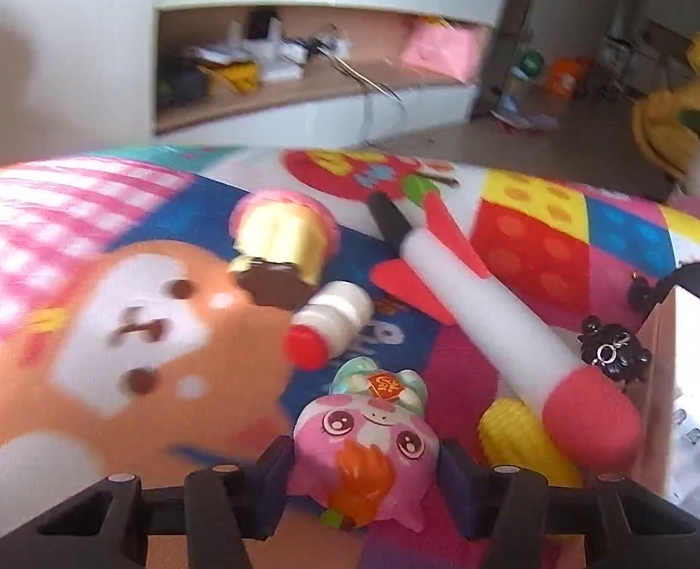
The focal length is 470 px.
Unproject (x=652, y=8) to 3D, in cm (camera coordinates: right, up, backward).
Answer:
(346.4, 338.6, -403.1)

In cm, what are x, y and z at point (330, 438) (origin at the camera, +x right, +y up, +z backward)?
(-0.5, -4.2, -12.6)

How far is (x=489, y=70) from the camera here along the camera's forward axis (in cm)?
222.4

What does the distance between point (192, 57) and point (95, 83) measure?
0.41 metres

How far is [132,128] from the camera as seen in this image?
102.4 centimetres

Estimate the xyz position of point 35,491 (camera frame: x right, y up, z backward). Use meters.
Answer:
(-0.125, -0.077, -0.142)

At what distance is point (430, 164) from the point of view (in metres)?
0.42

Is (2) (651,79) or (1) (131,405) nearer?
(1) (131,405)

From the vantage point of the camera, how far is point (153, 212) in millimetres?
294

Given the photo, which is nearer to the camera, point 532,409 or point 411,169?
point 532,409

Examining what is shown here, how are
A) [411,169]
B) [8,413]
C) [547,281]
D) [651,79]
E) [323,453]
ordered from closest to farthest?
1. [323,453]
2. [8,413]
3. [547,281]
4. [411,169]
5. [651,79]

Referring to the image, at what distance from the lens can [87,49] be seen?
82.0 cm

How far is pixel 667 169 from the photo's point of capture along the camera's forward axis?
1430 mm

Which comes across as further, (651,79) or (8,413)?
(651,79)

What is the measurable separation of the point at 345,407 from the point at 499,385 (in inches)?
4.82

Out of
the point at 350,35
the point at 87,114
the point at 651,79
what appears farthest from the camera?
the point at 651,79

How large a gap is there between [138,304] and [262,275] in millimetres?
71

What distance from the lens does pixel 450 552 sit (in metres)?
0.15

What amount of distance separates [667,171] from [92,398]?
184.6 cm

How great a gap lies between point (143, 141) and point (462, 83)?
1551mm

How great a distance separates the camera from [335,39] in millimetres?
1736

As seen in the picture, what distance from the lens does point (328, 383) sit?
0.21m

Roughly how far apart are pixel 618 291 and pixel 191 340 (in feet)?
0.97
